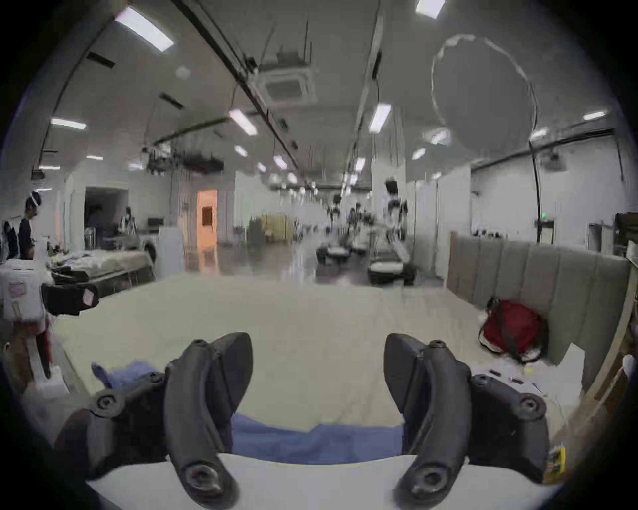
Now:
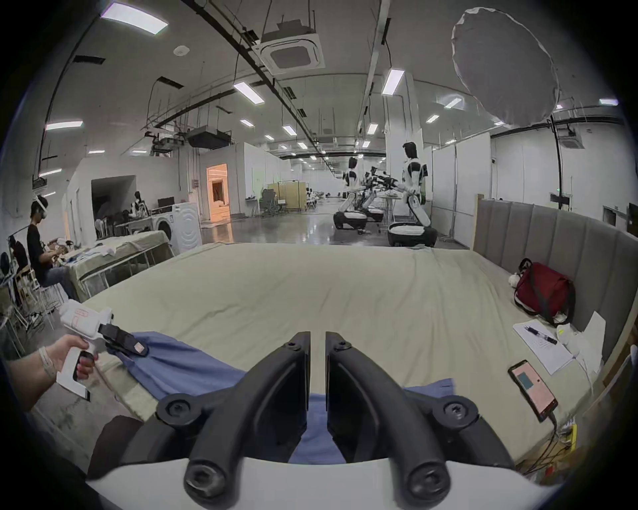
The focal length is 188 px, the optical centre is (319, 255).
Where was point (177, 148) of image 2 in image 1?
[172, 170]
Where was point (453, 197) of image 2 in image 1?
[434, 231]
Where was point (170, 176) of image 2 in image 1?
[162, 196]
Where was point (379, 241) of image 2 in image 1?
[359, 277]
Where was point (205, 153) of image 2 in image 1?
[198, 178]
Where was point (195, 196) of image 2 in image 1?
[184, 220]
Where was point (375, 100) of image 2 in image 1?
[364, 135]
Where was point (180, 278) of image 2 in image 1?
[156, 305]
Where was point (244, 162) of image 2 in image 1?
[234, 191]
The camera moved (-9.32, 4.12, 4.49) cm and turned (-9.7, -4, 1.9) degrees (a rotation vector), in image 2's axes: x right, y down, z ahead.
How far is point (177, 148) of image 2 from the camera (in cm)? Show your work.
Same point in image 1: (172, 170)
Lens distortion: too large to triangulate
Estimated depth ≈ 554.8 cm
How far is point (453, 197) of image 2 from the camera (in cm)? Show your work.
Same point in image 1: (434, 231)
Lens distortion: too large to triangulate
Estimated depth ≈ 274.8 cm
